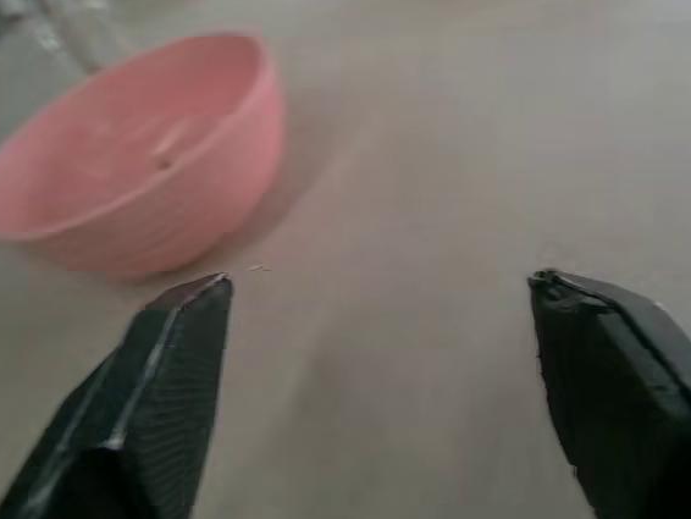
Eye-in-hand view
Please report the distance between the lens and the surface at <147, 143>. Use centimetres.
The camera is 25.0 centimetres from the surface at <147, 143>.
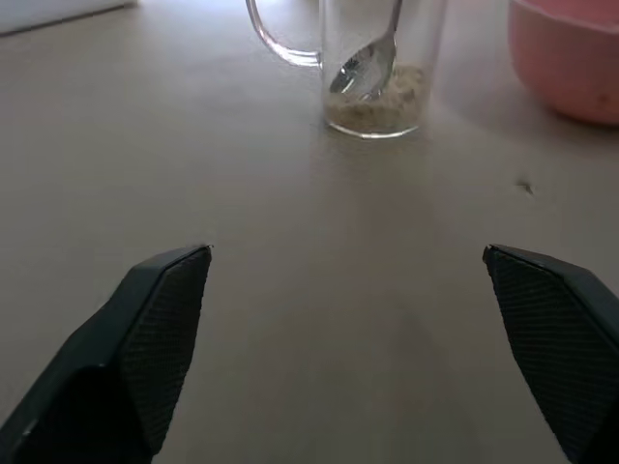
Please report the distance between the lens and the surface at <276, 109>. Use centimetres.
The camera is 24.4 centimetres from the surface at <276, 109>.
